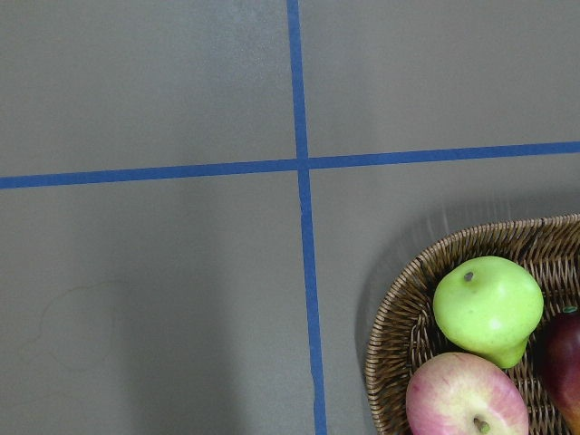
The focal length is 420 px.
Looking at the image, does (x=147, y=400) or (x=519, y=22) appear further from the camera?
(x=519, y=22)

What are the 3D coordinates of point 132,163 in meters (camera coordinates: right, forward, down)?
(-0.135, 0.359, -0.045)

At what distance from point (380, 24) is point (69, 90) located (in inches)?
10.94

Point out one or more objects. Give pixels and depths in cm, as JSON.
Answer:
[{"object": "pink apple", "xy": [467, 399], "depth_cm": 28.1}, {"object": "green pear", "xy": [488, 309], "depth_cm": 29.6}]

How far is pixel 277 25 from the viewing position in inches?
14.53

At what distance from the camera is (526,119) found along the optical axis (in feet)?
1.226

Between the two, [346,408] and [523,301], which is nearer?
[523,301]

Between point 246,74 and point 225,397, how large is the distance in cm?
27.8

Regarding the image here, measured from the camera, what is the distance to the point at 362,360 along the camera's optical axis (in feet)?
1.177

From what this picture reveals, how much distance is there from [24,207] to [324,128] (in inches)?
10.46

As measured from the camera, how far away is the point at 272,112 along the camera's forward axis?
366mm

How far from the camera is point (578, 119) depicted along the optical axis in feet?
1.232

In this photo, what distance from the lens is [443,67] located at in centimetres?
37.3

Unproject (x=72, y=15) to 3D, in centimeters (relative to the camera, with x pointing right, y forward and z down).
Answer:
(-19.0, 36.3, -17.5)

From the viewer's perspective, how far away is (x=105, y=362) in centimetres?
35.1

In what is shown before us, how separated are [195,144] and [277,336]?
0.590 ft

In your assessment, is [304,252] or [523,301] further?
[304,252]

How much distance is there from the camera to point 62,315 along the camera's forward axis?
1.155 ft
